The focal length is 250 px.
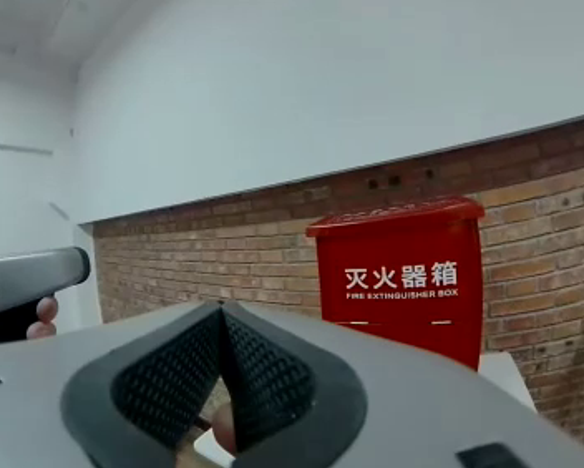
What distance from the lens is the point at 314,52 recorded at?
777mm

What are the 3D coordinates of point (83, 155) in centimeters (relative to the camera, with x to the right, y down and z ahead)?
(-181.0, -63.8, 162.8)

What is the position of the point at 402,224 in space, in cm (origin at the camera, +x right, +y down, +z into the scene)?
(21.8, -1.3, 50.5)

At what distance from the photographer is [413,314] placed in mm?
518

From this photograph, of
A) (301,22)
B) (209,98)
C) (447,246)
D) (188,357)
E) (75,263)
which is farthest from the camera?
(209,98)

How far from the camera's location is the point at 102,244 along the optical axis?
1826 mm

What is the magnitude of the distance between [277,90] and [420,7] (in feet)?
1.913

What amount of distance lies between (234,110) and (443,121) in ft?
2.522

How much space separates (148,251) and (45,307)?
1.600 metres

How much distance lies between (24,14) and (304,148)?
2.577 m

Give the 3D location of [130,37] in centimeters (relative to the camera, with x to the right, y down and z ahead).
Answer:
(-115.6, -146.6, 123.8)

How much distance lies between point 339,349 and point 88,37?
2.853 metres

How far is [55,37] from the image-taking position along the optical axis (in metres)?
1.151

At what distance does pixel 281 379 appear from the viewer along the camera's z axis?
0.267 feet

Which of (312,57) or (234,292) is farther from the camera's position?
(234,292)

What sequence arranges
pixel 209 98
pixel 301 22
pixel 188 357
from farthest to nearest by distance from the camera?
pixel 209 98 → pixel 301 22 → pixel 188 357

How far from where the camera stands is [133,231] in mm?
1569

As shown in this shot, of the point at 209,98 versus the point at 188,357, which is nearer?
the point at 188,357

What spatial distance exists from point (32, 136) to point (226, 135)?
2145 millimetres

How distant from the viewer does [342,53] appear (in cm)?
74.1

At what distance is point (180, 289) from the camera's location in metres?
1.392

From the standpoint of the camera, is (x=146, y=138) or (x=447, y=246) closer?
(x=447, y=246)

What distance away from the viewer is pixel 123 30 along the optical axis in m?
1.273
